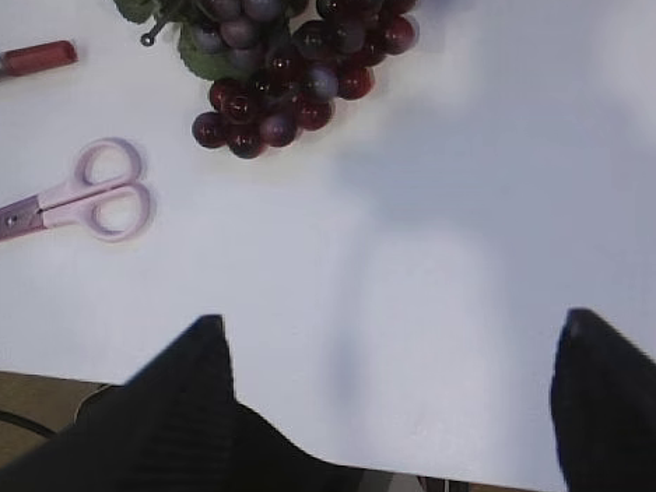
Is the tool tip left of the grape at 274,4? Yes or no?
No.
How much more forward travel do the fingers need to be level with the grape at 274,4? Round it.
21 centimeters.
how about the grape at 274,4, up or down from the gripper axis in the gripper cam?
Up.
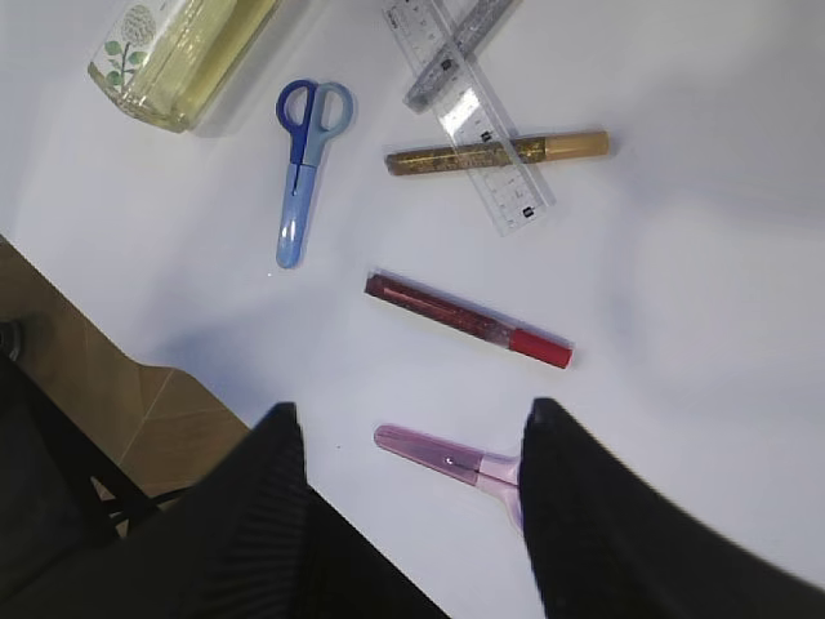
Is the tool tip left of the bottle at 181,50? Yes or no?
No.
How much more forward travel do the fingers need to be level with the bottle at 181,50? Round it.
34 centimeters.
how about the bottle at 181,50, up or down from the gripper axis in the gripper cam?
Up.
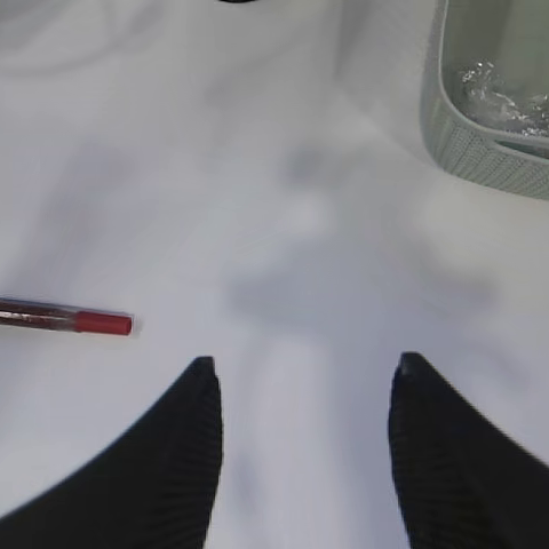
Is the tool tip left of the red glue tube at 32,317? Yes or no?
No.
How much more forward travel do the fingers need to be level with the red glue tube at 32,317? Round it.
21 centimeters.
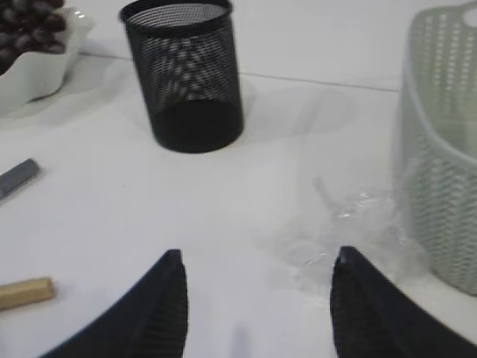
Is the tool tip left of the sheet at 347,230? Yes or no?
Yes.
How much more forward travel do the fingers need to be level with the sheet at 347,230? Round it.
13 centimeters.
